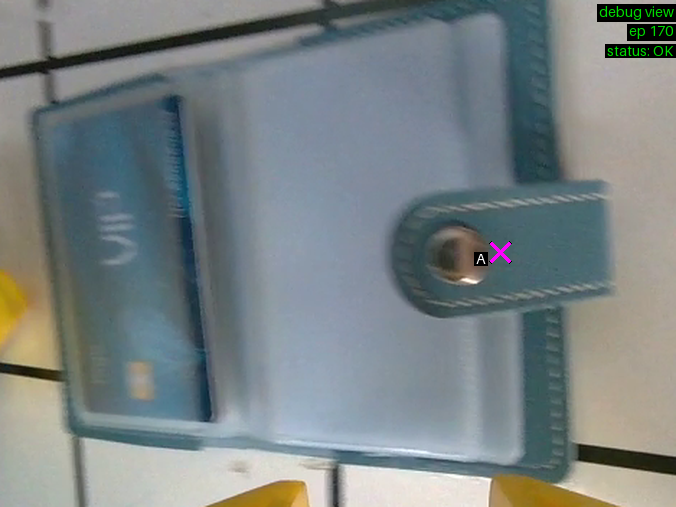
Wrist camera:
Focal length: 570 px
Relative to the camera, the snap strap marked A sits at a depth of 99 millimeters.
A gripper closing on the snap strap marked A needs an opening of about 22 millimeters.
